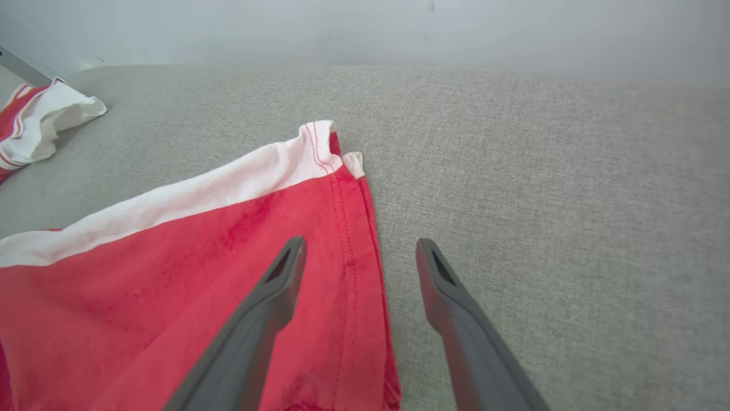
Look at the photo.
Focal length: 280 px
depth to pixel (x=510, y=297): 12.7 cm
sensor-to-pixel (x=181, y=369) distance: 12.3 cm
closer to camera (pixel (x=139, y=114) vs pixel (x=170, y=25)): pixel (x=139, y=114)
pixel (x=461, y=174) camera distance: 16.0 cm
